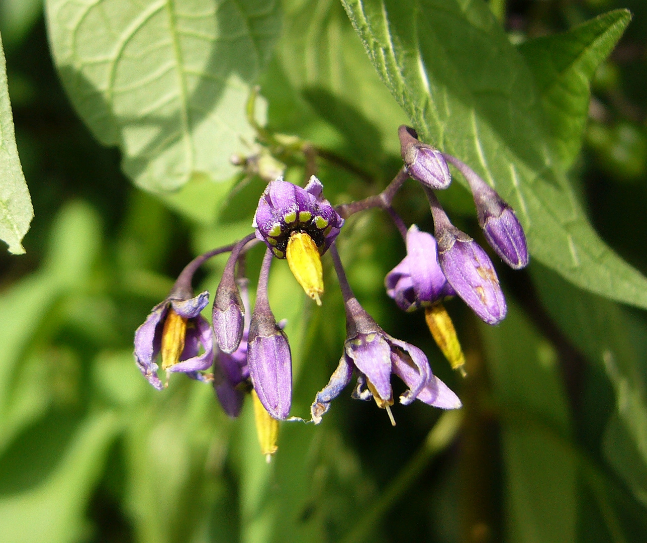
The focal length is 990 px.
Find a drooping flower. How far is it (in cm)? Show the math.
Pixel: (379, 363)
Edges: (331, 253), (454, 408)
Apparent size = √((454 - 331)² + (408 - 253)²) = 198 px
Physical size ≈ 1.5 cm
Depth = focal length · physical size / apparent size = 990 · 1.5 / 198 = 7.5 cm
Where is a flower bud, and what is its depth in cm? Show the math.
Pixel: (496, 219)
Edges: (450, 155), (525, 266)
Apparent size = √((525 - 450)² + (266 - 155)²) = 134 px
Physical size ≈ 1.0 cm
Depth = focal length · physical size / apparent size = 990 · 1.0 / 134 = 7.4 cm
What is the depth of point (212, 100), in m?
0.104
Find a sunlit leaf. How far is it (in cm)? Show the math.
Pixel: (572, 76)
Edges: (561, 166), (587, 21)
Apparent size = √((587 - 561)² + (166 - 21)²) = 147 px
Physical size ≈ 1.4 cm
Depth = focal length · physical size / apparent size = 990 · 1.4 / 147 = 9.4 cm
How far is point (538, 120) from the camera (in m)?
0.093
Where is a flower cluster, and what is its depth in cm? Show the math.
Pixel: (364, 343)
Edges: (141, 369), (520, 227)
Apparent size = √((520 - 141)² + (369 - 227)²) = 405 px
Physical size ≈ 3.2 cm
Depth = focal length · physical size / apparent size = 990 · 3.2 / 405 = 7.8 cm
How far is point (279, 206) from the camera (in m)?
0.073
